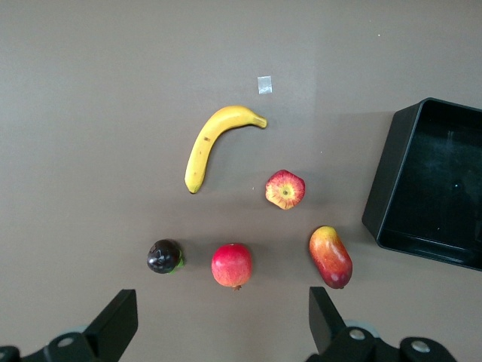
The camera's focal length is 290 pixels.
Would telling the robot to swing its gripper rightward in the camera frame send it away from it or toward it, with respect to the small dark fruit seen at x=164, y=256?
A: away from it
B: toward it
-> A
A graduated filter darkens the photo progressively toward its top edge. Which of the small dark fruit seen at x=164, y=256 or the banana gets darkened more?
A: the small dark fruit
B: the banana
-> B
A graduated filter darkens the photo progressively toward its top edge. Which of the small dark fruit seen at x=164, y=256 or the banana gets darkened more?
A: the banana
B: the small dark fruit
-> A
